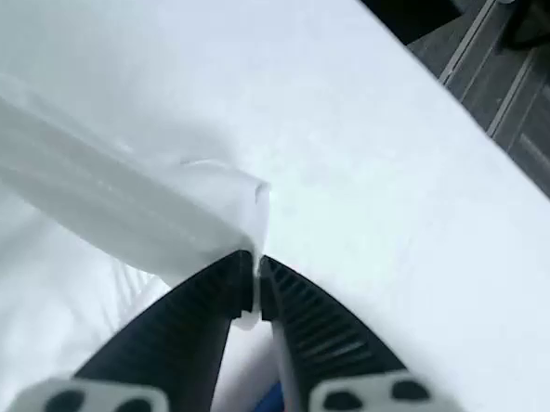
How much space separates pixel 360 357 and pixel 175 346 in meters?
0.040

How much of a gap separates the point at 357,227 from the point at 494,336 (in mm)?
135

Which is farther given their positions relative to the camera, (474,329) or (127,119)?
(474,329)

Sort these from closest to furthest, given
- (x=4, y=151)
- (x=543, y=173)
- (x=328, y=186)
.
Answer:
(x=4, y=151), (x=328, y=186), (x=543, y=173)

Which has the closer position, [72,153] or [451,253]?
[72,153]

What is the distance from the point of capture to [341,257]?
263mm

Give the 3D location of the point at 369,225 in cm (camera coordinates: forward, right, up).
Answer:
(27.3, 6.2, -1.3)

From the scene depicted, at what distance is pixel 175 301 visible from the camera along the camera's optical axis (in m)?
0.109

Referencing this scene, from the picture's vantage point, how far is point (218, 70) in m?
0.250

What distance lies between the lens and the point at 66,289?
8.16 inches

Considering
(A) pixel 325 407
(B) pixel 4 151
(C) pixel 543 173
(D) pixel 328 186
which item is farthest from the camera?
(C) pixel 543 173

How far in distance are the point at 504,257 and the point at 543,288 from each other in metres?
0.046

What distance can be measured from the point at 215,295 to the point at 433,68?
145.0 centimetres

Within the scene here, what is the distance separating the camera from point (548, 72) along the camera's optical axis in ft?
5.234

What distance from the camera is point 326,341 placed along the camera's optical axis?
3.70 inches

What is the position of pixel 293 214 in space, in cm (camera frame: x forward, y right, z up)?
(25.5, 1.1, -0.5)

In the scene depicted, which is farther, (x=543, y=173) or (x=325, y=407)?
(x=543, y=173)

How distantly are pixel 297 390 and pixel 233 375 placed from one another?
0.163 m

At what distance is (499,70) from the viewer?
4.908 feet

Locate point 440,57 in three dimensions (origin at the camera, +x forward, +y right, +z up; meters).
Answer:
(1.394, 0.551, 0.496)

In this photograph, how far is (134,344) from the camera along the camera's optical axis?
91 mm

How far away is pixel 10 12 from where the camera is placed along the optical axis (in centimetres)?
21.3

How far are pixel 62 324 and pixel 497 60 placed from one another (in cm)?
167.8
